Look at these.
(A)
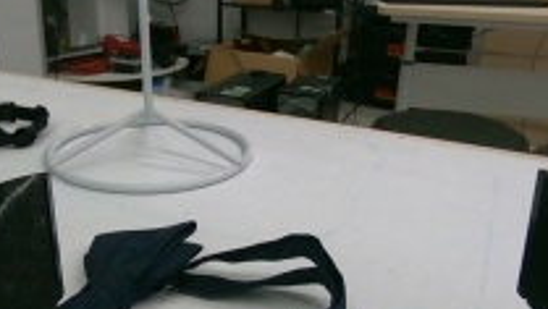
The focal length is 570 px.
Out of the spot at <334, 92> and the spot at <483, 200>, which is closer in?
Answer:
The spot at <483, 200>.
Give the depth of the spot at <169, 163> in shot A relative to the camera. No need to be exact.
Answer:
37 centimeters.
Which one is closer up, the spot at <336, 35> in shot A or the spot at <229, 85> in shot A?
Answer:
The spot at <229, 85> in shot A.
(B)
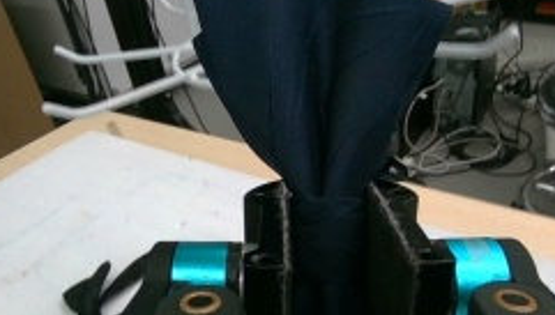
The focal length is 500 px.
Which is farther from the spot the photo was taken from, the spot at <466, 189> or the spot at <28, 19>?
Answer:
The spot at <28, 19>.
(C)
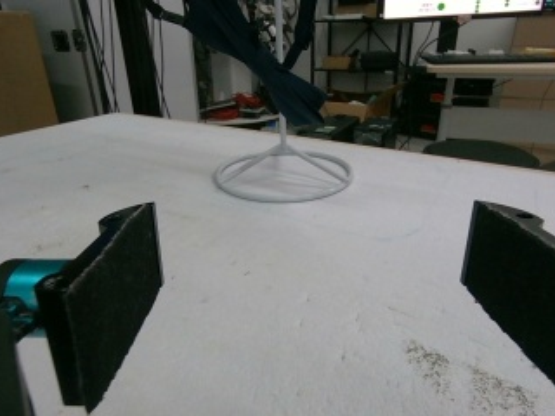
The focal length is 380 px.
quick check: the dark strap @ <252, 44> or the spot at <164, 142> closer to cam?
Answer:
The dark strap @ <252, 44>.
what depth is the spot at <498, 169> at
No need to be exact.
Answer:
38 centimeters.
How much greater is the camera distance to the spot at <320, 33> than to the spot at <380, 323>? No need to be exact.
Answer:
295 centimeters.
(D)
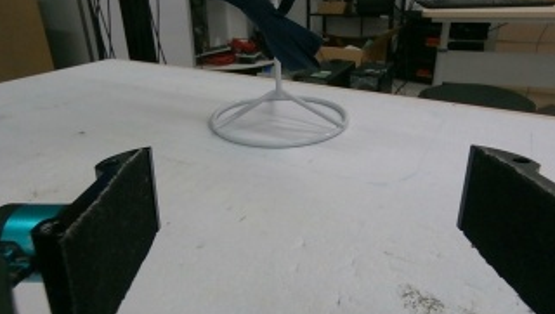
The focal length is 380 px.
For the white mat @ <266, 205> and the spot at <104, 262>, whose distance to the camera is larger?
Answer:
The white mat @ <266, 205>.
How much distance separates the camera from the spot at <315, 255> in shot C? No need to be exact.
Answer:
24 centimeters.
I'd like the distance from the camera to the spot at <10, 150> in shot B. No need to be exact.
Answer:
201 centimeters.
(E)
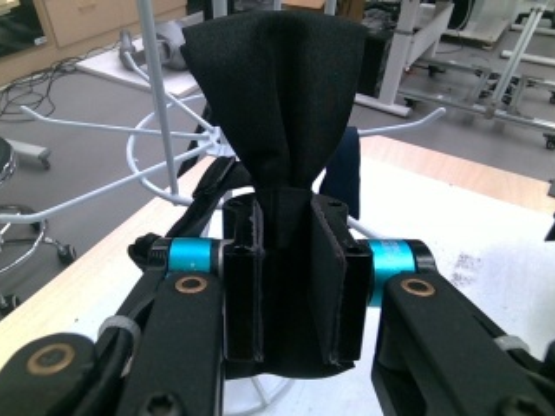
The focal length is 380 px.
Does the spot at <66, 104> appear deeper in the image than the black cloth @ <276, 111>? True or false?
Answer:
True.
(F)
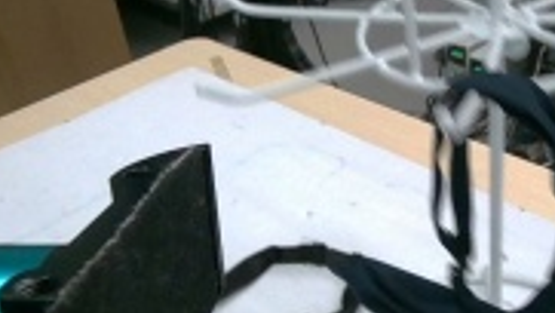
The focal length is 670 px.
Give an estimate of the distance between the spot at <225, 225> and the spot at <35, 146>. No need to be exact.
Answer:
22 centimeters.
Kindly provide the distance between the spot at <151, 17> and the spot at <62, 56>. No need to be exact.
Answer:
62 centimeters.
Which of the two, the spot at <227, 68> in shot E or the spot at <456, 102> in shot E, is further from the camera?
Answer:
The spot at <456, 102> in shot E.
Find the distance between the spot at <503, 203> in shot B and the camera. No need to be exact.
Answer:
140 centimeters.
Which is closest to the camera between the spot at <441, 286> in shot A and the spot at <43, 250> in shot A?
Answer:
The spot at <43, 250> in shot A.
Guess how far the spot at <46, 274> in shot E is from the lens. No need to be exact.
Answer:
111 centimeters.
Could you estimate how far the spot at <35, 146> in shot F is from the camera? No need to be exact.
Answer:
62 centimeters.
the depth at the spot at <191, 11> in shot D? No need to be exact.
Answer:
299 centimeters.
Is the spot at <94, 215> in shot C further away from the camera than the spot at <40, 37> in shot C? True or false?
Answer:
False.
